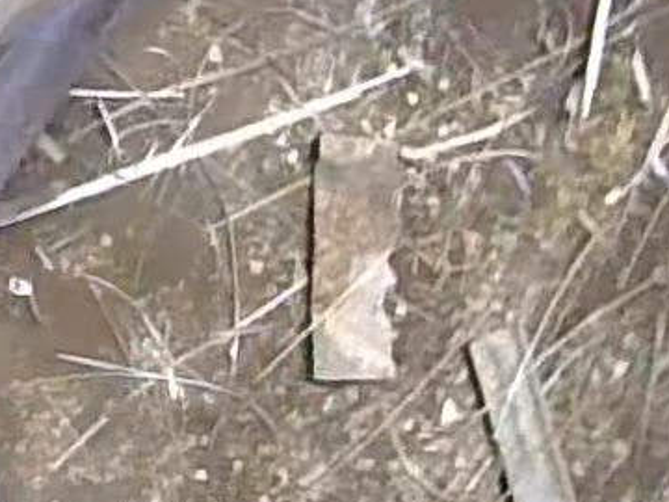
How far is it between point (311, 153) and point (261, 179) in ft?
0.22

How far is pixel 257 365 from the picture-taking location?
4.483 ft

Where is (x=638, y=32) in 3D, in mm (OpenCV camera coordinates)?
(364, -263, 1479)

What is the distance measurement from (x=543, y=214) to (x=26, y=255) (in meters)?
0.64

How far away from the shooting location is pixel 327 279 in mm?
1367

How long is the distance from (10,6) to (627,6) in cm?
80.9

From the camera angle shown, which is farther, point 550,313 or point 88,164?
point 550,313

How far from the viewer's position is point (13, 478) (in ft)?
4.26

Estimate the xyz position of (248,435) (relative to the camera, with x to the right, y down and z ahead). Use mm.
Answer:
(-105, 227, 1367)

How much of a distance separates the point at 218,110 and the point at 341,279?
25.0 centimetres

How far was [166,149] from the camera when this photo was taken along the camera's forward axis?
133.7 centimetres

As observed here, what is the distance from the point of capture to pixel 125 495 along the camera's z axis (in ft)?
4.39

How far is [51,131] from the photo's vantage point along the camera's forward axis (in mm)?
1292

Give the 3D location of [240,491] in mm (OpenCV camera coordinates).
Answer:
(-114, 295, 1362)

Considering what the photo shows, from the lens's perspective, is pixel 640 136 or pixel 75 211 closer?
pixel 75 211

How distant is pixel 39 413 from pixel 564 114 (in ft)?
2.44

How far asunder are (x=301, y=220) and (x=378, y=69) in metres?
0.21

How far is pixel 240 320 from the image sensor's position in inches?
53.68

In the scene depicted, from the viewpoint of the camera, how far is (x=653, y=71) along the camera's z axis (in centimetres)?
148.7

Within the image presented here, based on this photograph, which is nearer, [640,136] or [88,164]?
[88,164]

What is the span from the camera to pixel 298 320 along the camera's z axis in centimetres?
136.8
